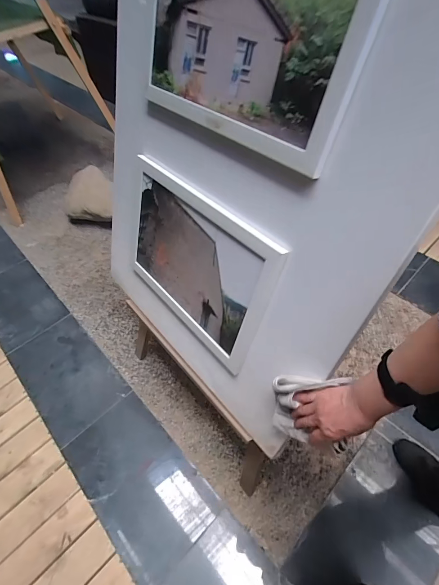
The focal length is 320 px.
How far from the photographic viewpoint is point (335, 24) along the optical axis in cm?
37.7

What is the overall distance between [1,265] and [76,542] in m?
1.359

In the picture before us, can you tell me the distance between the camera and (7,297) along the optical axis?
5.008 ft

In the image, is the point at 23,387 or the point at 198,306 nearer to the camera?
the point at 198,306

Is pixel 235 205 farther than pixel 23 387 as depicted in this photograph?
No

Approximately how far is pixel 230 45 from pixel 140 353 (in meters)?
1.080

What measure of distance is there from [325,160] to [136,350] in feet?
3.585

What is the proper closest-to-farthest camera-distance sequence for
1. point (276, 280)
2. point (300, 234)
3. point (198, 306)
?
1. point (300, 234)
2. point (276, 280)
3. point (198, 306)

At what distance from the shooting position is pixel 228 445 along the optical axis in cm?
106.4

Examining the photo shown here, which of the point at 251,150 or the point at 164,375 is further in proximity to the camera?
the point at 164,375

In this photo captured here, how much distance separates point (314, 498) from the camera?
0.955 m

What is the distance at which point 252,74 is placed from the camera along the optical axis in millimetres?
493

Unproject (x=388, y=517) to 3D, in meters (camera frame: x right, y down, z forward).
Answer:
(0.514, 0.686, 0.966)

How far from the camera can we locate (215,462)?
102.9 cm

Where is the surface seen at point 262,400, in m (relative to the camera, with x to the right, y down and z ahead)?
(0.091, 0.228, 0.673)

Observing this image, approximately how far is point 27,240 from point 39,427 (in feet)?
3.700

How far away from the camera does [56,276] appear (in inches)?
63.54

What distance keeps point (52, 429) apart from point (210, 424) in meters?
0.560

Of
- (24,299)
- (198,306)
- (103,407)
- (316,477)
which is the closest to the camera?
(198,306)

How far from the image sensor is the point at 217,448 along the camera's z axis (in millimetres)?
1058

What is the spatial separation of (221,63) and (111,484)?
3.769ft

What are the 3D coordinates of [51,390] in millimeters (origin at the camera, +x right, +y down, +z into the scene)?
(-637, 370, 1203)

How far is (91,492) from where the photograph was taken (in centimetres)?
98.8
